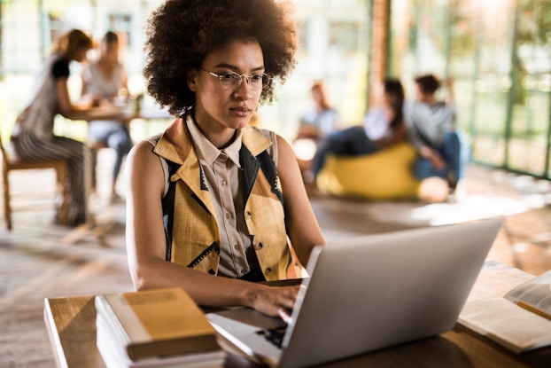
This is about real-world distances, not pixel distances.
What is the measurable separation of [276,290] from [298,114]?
7.79 metres

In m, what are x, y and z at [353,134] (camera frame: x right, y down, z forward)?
(0.70, -0.45, 5.78)

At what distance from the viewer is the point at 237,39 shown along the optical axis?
175 cm

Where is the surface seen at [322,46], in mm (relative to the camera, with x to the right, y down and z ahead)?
(662, -1919, 8953)

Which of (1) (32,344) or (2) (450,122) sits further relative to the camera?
(2) (450,122)

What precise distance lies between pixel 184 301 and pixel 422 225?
4.27 metres

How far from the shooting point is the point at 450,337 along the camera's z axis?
49.3 inches

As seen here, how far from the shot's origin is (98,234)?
4793 mm

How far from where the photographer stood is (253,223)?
1.72 m

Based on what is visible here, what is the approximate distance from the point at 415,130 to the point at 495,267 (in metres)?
4.45

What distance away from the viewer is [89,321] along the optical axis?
130 centimetres

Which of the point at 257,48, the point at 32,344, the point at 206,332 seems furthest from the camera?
the point at 32,344

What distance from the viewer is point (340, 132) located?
19.3 ft

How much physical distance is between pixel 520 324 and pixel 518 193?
5411 mm

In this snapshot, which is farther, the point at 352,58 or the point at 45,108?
the point at 352,58

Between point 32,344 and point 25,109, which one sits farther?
point 25,109

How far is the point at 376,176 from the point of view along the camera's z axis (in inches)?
231

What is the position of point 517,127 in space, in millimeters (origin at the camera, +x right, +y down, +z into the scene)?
(2733, -639, 7227)

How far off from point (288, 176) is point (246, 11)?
0.48 metres

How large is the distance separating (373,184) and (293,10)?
4.08 m

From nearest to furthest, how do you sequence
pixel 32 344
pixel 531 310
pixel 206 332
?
1. pixel 206 332
2. pixel 531 310
3. pixel 32 344

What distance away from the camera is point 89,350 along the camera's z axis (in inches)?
46.1

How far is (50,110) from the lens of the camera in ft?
16.0
